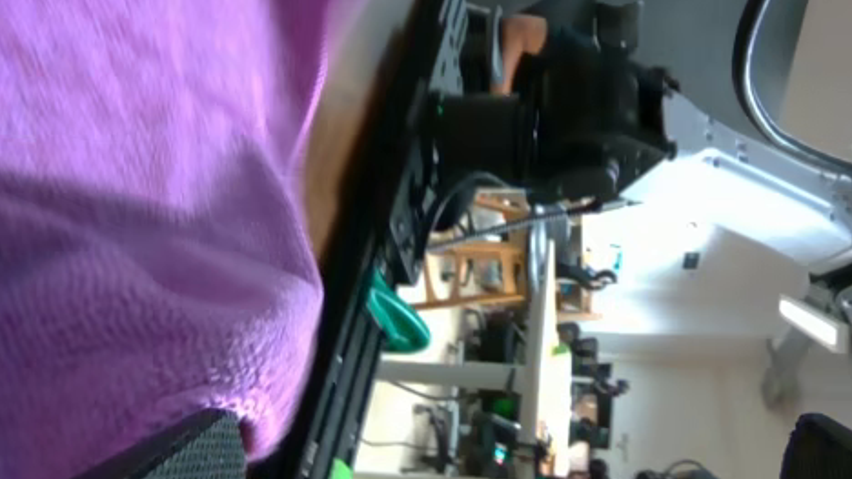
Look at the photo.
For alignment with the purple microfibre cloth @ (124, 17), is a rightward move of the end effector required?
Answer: nope
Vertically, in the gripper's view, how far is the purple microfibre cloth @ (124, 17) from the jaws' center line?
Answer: 53mm up
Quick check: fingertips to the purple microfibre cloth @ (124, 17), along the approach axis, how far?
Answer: 108mm
